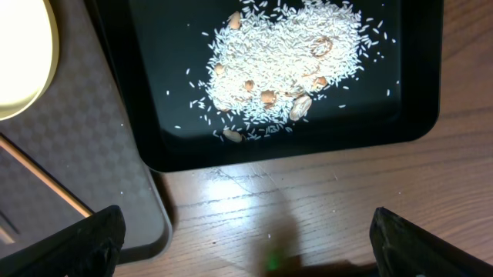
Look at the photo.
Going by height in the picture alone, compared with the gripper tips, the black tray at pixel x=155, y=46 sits higher.
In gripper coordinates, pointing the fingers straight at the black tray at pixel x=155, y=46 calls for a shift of 89 mm to the left and 51 mm up.
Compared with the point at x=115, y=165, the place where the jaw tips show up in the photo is lower.
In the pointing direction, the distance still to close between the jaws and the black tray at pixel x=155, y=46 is 189 mm.
